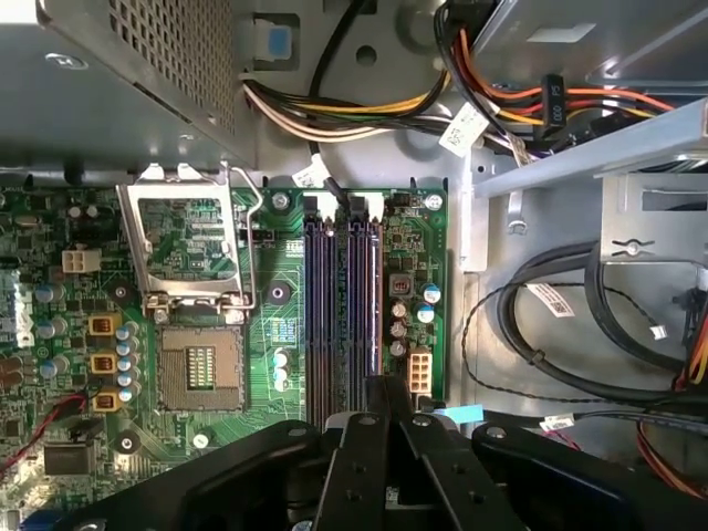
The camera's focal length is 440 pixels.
<question>width of the open processor socket in centimeters? Leave out the unit.</question>
<answer>4.1</answer>
<question>Range to the open processor socket in centimeters? Leave out the unit.</question>
<answer>21.0</answer>
